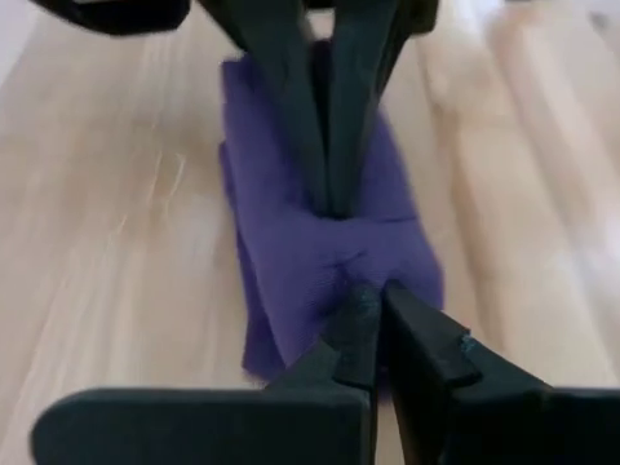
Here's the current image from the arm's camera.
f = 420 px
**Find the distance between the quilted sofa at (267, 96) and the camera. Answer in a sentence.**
This image doesn't seem to have a quilted sofa in it.

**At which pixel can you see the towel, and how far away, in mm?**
(310, 233), 114 millimetres

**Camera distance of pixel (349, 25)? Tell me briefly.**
Estimated at 119 millimetres.

